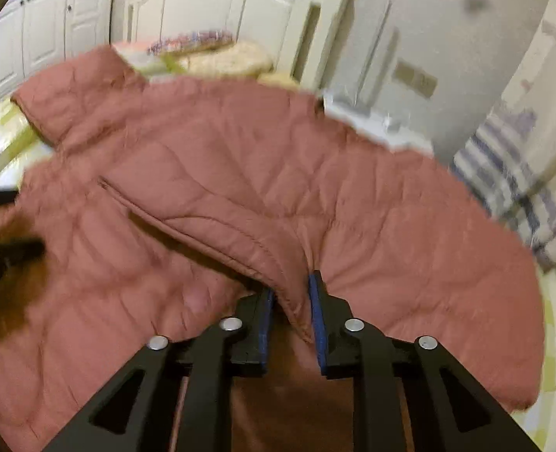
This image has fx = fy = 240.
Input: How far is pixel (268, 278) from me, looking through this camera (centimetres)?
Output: 10.4
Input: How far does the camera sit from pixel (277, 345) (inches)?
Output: 4.1
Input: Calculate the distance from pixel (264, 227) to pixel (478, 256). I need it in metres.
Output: 0.191
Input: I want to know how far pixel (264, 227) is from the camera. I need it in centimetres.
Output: 12.1
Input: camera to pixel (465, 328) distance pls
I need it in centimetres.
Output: 11.2
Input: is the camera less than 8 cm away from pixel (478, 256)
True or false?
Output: false
